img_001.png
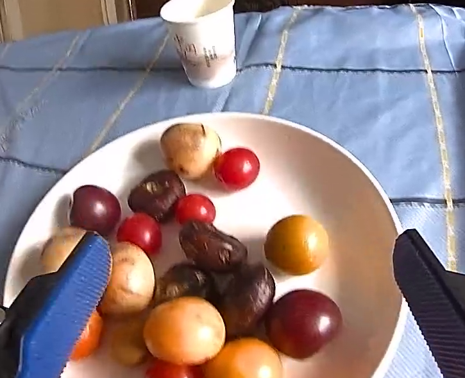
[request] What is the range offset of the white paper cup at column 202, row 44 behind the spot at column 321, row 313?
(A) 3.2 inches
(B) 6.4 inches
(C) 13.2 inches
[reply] B
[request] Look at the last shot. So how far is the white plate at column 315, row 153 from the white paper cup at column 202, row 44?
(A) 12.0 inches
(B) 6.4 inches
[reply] B
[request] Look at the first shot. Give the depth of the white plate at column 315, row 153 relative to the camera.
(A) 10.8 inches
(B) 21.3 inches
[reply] A
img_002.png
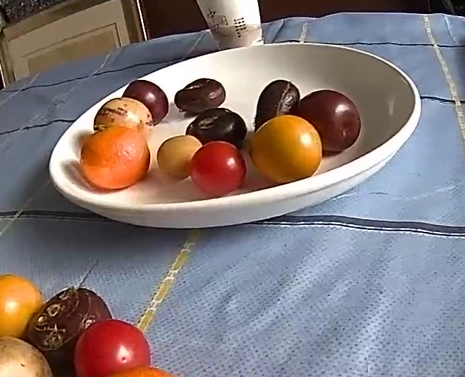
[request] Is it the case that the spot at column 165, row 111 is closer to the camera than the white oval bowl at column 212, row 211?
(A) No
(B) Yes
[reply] A
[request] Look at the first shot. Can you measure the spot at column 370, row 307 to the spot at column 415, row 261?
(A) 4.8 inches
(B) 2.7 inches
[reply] A
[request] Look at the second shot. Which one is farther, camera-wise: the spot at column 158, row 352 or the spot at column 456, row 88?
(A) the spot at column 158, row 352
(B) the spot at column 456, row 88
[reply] B
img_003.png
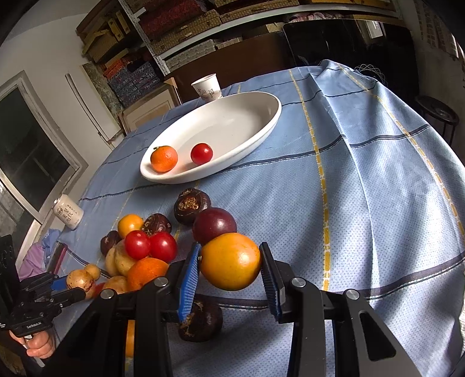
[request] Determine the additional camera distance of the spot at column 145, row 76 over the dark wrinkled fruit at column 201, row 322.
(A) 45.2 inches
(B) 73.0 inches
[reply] A
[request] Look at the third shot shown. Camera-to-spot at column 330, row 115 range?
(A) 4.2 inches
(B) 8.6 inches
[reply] B
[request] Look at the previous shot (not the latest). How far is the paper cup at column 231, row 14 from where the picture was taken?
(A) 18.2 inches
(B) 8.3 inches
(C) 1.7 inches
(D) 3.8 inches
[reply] A
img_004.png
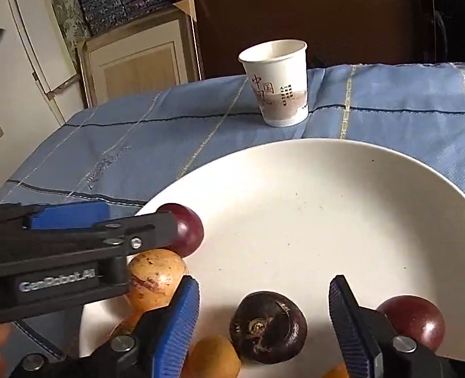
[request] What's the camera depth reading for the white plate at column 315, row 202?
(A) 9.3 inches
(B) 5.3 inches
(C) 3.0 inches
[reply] A
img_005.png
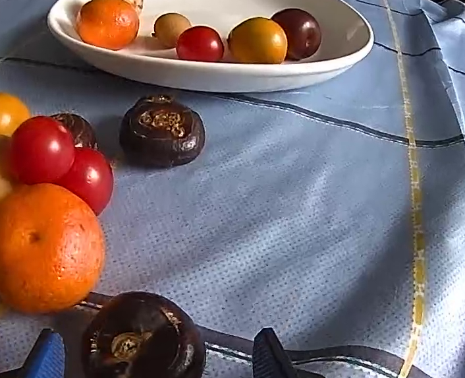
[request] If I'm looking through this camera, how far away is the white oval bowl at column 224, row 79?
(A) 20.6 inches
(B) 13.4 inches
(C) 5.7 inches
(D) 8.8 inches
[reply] D
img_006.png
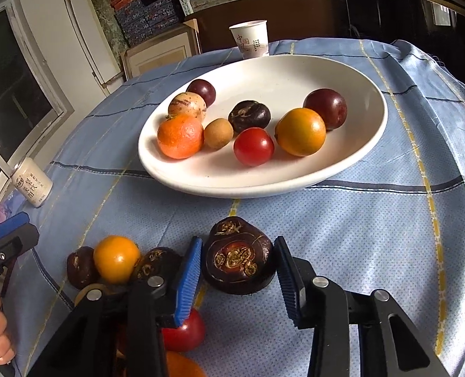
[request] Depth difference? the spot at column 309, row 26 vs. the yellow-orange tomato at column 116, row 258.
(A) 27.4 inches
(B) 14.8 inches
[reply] A
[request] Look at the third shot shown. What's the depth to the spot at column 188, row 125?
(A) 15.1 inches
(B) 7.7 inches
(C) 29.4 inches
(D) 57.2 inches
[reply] A
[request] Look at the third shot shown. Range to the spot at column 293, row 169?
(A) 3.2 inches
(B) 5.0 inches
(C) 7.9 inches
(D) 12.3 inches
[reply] C
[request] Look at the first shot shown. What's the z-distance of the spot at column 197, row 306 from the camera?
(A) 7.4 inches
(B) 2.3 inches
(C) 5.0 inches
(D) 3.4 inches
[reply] A
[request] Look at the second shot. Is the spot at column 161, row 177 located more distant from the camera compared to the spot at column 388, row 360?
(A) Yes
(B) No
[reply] A
